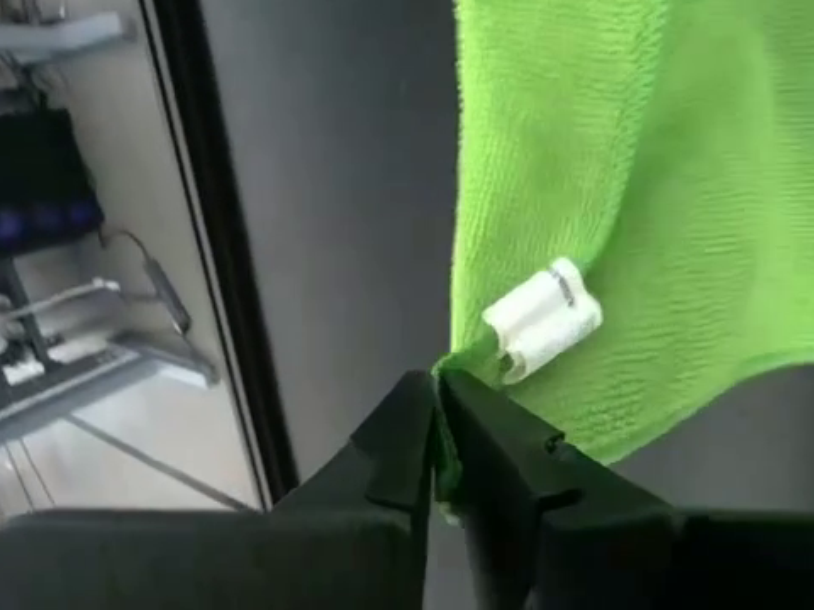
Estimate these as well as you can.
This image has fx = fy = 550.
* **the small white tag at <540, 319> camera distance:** 0.113 metres
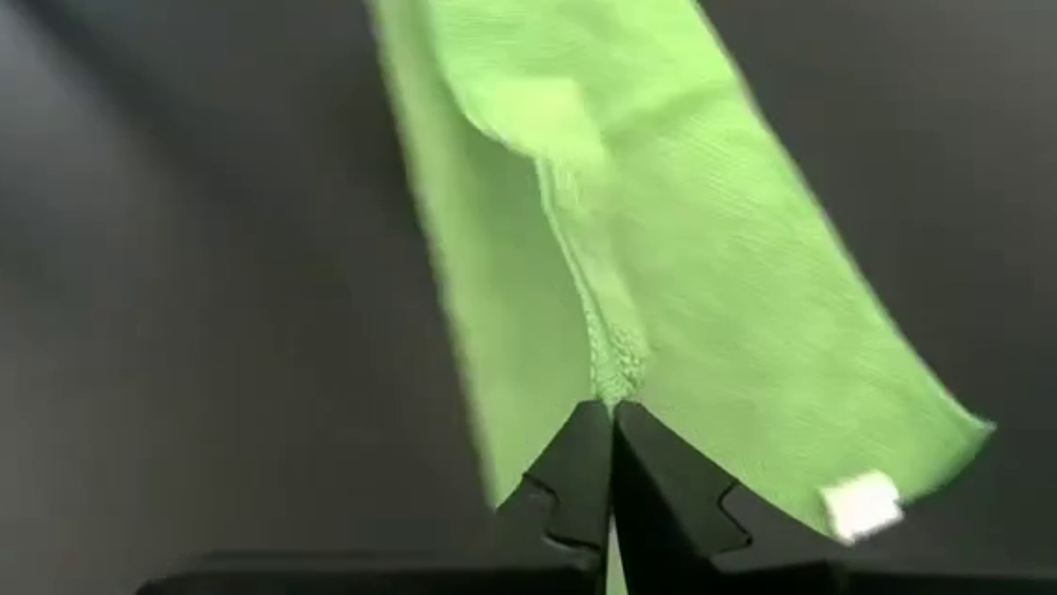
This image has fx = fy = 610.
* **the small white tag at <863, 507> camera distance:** 0.211 metres
